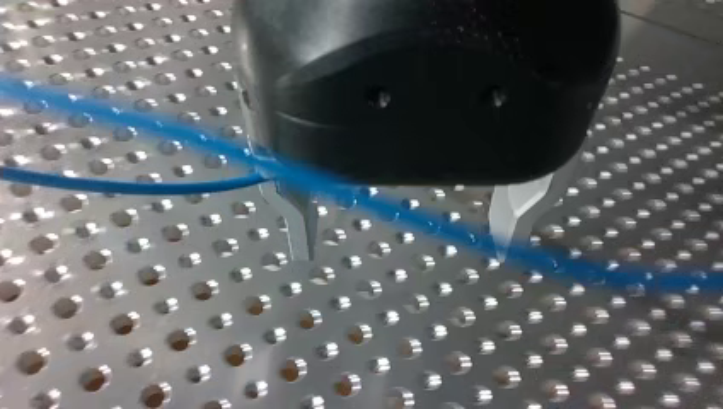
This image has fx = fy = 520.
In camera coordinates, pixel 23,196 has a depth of 7.8 inches.
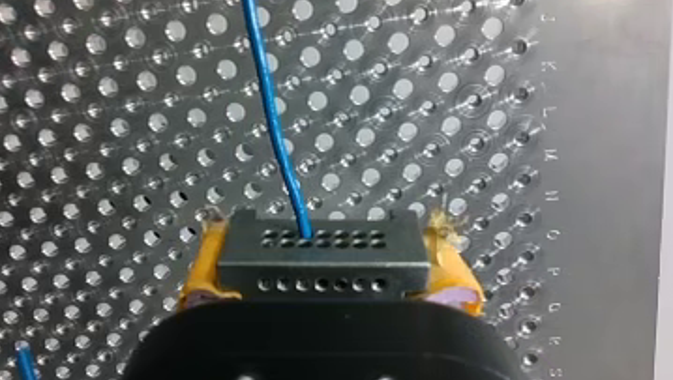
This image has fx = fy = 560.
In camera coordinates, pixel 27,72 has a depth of 10.9 inches.
